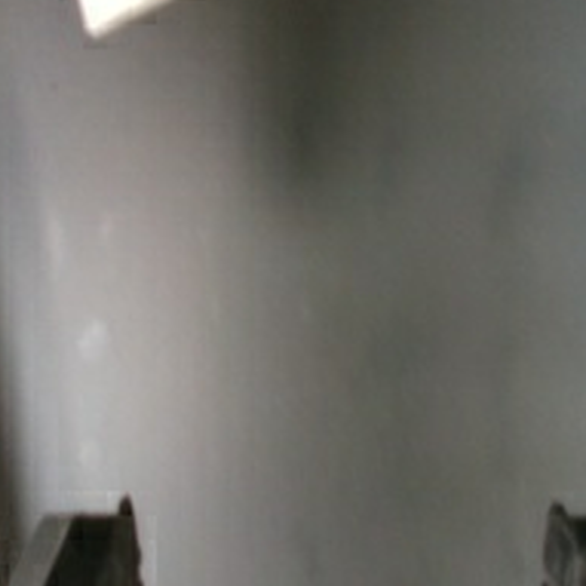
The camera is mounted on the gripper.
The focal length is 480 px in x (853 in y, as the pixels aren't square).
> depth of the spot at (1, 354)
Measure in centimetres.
14.2cm
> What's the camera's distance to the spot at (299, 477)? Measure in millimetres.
143mm
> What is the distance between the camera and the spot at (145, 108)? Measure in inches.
4.9in
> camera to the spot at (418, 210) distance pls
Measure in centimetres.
12.6cm
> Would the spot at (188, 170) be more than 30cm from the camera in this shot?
no
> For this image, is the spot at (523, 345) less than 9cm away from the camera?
no
